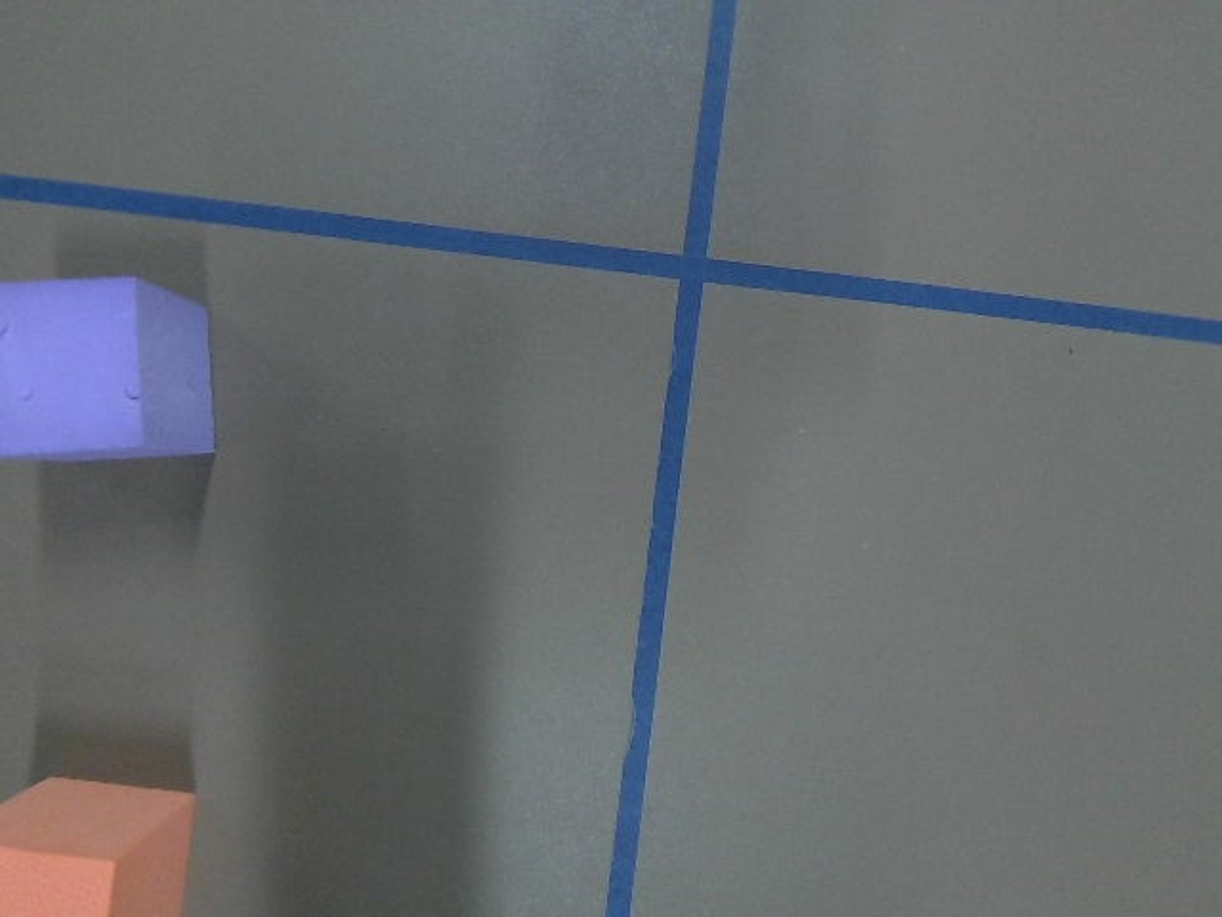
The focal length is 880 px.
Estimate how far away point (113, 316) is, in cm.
30.5
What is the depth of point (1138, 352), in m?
0.376
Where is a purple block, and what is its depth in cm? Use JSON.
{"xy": [104, 358], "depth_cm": 30.4}
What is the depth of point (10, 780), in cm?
35.9
